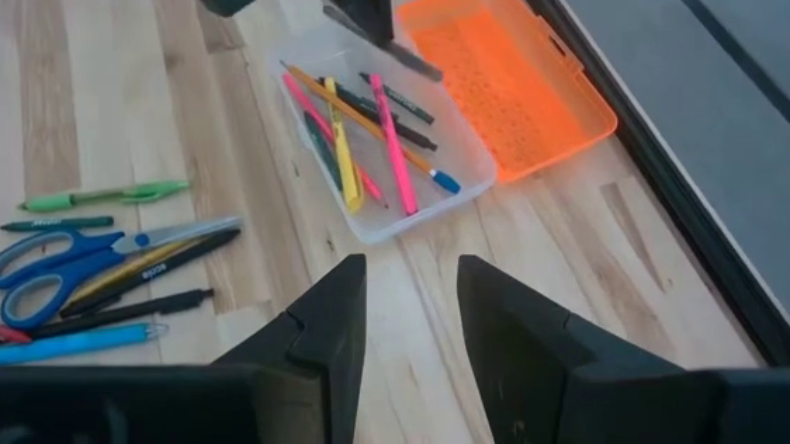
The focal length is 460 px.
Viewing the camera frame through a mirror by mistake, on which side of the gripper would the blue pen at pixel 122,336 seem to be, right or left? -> right
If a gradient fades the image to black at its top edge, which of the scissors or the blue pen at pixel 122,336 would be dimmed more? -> the scissors
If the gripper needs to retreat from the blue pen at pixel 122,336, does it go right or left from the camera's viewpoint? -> right
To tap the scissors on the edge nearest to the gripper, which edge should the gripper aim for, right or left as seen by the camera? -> right
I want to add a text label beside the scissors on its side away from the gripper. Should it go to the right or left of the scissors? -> left
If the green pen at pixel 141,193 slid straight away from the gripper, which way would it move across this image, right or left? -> left
